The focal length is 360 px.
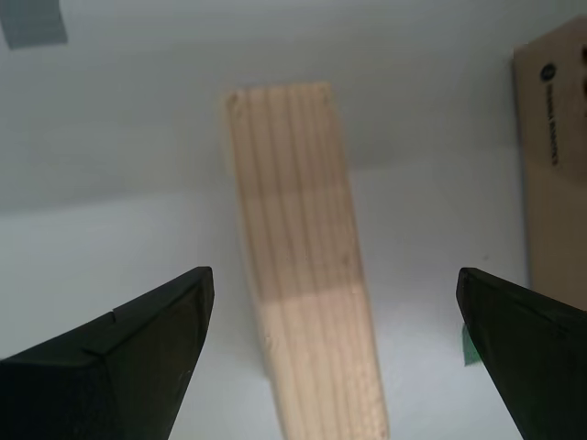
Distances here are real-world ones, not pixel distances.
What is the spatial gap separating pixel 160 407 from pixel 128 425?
0.011 m

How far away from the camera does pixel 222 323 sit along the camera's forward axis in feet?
0.567

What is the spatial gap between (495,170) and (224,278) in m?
0.156

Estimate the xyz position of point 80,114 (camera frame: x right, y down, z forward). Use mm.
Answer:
(-96, -50, 156)

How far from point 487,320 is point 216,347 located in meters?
0.125

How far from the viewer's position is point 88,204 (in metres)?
0.159

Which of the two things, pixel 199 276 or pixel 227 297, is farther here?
pixel 227 297

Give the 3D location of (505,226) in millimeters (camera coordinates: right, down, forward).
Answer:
(115, 0, 200)

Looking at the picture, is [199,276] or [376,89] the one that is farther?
[376,89]

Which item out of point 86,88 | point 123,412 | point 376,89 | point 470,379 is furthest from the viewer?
point 470,379

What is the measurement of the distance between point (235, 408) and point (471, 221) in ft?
0.515

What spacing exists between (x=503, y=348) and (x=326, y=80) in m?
0.140

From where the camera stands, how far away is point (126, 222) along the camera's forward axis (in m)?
0.162

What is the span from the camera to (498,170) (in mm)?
196

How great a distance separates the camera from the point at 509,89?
193 millimetres

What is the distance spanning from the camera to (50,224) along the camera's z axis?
0.512 ft

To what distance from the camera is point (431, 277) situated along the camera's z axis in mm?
194

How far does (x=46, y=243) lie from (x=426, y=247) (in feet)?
0.599

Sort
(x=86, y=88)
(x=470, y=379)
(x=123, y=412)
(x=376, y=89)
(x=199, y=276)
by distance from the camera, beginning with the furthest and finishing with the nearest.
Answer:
1. (x=470, y=379)
2. (x=376, y=89)
3. (x=86, y=88)
4. (x=199, y=276)
5. (x=123, y=412)

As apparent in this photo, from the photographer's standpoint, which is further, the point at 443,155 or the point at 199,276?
the point at 443,155

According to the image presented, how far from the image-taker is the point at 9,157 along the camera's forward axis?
152 millimetres

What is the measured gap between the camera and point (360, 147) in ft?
0.594

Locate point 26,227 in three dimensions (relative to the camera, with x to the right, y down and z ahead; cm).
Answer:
(-11.9, 0.0, 15.4)
